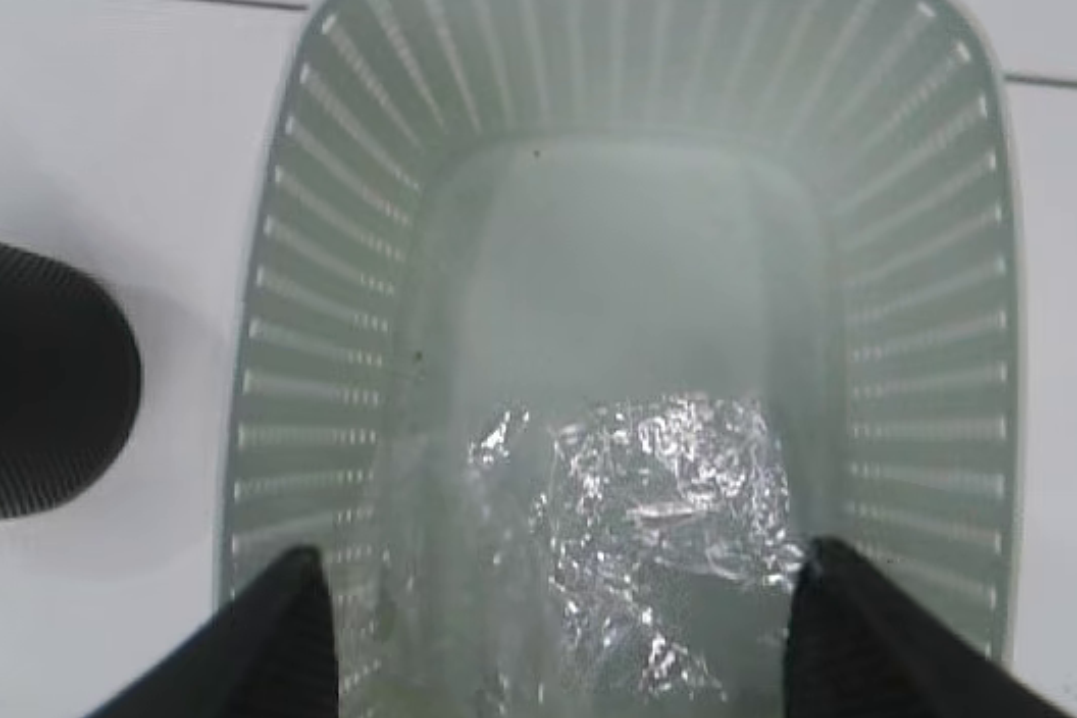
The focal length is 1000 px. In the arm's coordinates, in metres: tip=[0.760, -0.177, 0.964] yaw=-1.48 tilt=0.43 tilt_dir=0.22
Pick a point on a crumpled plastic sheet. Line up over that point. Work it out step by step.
Crumpled plastic sheet: pixel (633, 525)
Going straight down, the gripper lands at: (577, 450)
Error right in the image ≈ 0.016 m
Error up in the image ≈ -0.021 m
Image right, in the arm's axes = (cos(yaw), sin(yaw)) = (cos(-1.48), sin(-1.48)) = (0.091, -0.996)
Image up, in the arm's axes = (-sin(yaw), cos(yaw)) = (0.996, 0.091)
Move = error right × image right + error up × image up = 0.016 × (0.091, -0.996) + (-0.021) × (0.996, 0.091) = (-0.019, -0.018) m
Goal = tip + move = (0.760, -0.177) + (-0.019, -0.018) = (0.741, -0.195) m
Length of the move = √((-0.019)² + (-0.018)²) = 0.026 m
Lined up already (within 0.02 m)? 0.026 ≥ 0.02, so no
